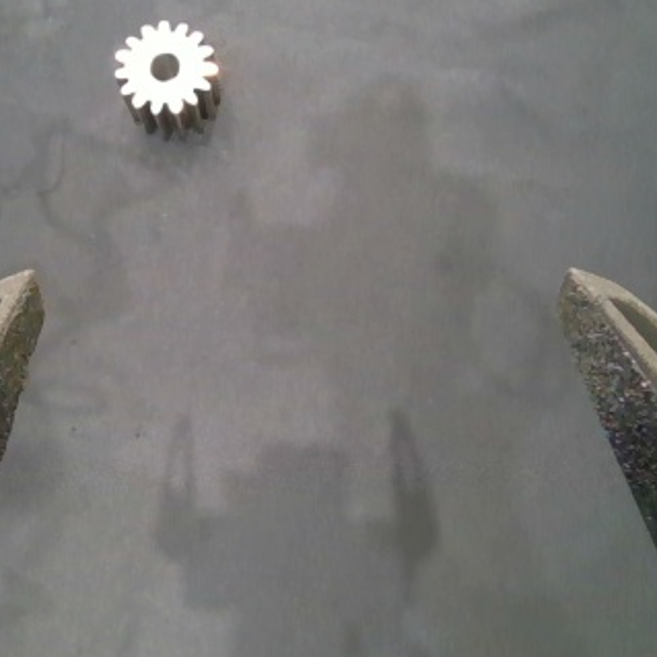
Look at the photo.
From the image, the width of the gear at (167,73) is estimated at 4.8 centimetres.
